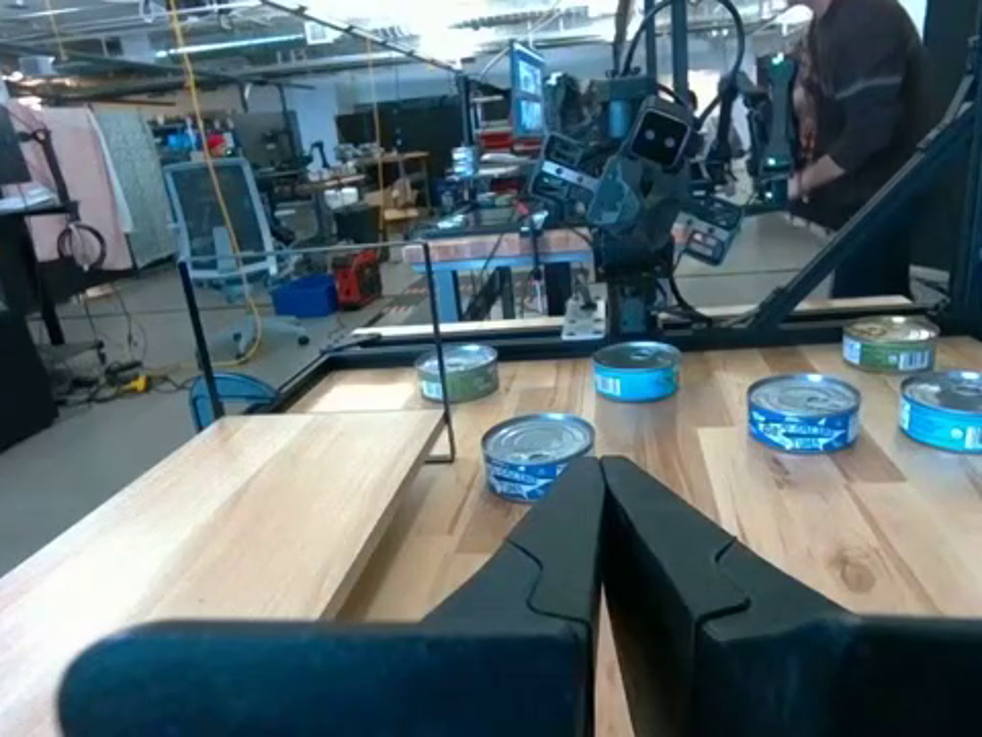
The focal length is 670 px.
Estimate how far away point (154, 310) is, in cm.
421.4
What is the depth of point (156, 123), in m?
4.093
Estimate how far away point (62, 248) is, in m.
3.677
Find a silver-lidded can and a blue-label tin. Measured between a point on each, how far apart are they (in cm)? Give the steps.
Silver-lidded can: pixel (532, 443), depth ~ 49.7 cm
Blue-label tin: pixel (637, 367), depth ~ 62.4 cm
Gap across the image ~ 11.2 cm
Depth gap = 62.4 - 49.7 = 12.7 cm
Distance = sqrt(gap across the image**2 + depth gap**2) = sqrt(11.2**2 + 12.7**2) = 16.9 cm
